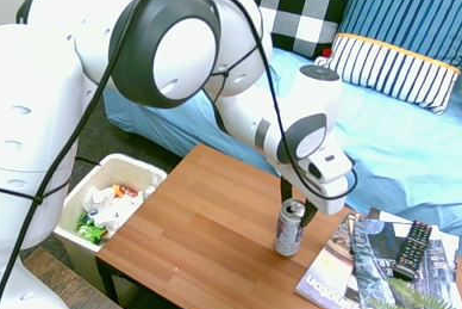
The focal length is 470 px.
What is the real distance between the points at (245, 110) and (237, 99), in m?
0.024
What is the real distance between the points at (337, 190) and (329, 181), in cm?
2.2
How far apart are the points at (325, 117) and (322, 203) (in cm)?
18.2
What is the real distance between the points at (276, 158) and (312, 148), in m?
0.062
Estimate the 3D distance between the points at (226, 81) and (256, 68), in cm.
3.8
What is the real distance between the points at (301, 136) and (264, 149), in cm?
6.5
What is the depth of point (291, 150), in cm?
73.9
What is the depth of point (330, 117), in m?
0.790
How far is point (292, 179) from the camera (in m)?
0.933
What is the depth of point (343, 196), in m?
0.849
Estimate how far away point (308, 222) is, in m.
0.971
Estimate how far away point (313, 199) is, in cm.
88.9
